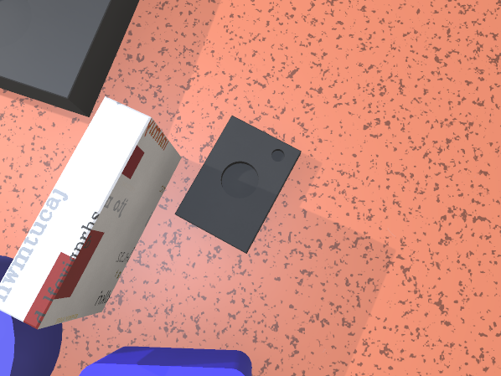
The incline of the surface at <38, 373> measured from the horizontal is 90°.
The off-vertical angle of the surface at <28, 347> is 0°.
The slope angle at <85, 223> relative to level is 1°.
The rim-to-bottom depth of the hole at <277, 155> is 4 millimetres.
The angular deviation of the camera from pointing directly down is 10°.
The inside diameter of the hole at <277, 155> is 8 millimetres.
